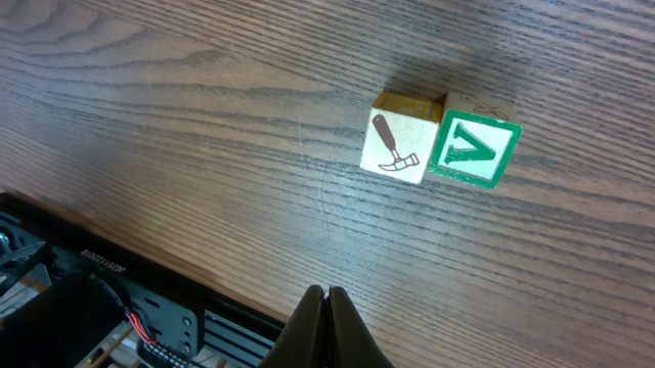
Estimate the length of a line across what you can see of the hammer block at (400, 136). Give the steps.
Actual size: about 2.9 cm
Edges: (366, 128), (433, 145)
Size in pixels = sqrt((433 - 366)^2 + (145 - 128)^2) = 69 px
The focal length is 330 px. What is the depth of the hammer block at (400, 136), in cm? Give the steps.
Distance from the camera = focal length * actual size / size in pixels = 330 * 2.9 / 69 = 13.9 cm
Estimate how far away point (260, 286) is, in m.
0.271
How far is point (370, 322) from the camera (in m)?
0.247
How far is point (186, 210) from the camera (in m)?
0.257
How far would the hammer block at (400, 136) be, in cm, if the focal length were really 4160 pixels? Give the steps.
Distance from the camera = focal length * actual size / size in pixels = 4160 * 2.9 / 69 = 174.8 cm
